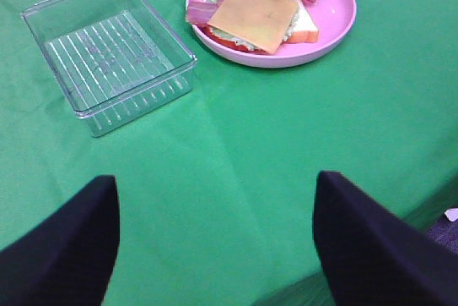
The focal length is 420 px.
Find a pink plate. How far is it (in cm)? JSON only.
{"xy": [332, 12], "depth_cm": 53.8}
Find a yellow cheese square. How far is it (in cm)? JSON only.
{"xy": [258, 18], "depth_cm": 49.7}
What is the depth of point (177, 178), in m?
0.399
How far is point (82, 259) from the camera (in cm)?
9.1
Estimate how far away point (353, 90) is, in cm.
46.6
